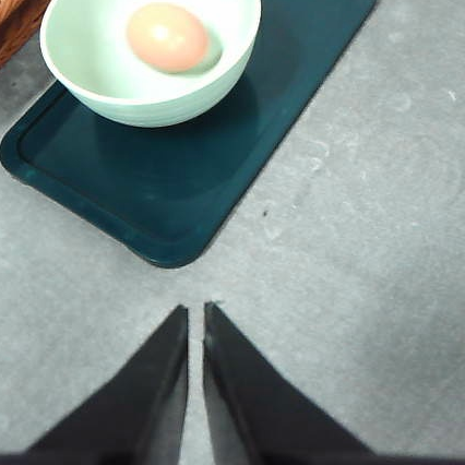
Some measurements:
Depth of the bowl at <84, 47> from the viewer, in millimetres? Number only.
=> 333
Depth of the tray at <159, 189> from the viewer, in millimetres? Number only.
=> 311
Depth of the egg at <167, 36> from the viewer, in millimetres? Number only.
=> 318
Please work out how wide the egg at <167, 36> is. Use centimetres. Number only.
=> 5.6
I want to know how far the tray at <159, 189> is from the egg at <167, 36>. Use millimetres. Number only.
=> 99
